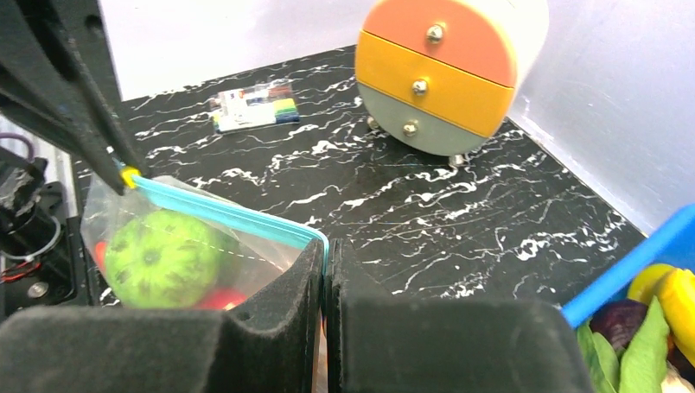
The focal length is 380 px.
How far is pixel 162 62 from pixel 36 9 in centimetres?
59.1

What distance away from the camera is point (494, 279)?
48.6 centimetres

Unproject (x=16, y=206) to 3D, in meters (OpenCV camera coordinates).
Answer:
(-0.350, 0.010, 0.393)

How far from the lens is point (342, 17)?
2.638ft

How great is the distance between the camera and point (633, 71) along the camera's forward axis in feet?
1.700

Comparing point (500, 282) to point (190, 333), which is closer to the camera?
point (190, 333)

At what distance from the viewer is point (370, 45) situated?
0.524m

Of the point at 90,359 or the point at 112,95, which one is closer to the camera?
the point at 90,359

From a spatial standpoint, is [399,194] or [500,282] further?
[399,194]

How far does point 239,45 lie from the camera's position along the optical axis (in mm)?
738

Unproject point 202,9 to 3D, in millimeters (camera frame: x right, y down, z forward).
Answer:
(-256, -329, 663)

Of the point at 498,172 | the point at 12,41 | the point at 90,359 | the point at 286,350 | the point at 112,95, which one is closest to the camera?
the point at 90,359

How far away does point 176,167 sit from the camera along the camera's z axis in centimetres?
57.5

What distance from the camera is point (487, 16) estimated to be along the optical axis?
1.393ft

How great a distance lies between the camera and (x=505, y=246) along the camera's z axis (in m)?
0.519

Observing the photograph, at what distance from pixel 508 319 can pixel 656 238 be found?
476mm

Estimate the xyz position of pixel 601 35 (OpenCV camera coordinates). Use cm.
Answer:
(36.8, -23.3, 54.0)

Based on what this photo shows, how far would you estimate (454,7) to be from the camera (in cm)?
43.5

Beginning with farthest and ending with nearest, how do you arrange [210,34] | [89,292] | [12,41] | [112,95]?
[210,34], [89,292], [112,95], [12,41]

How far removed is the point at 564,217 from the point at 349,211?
1.060 feet

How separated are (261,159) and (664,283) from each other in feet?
1.769

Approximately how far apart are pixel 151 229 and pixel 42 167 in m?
0.355

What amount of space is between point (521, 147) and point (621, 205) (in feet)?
0.575
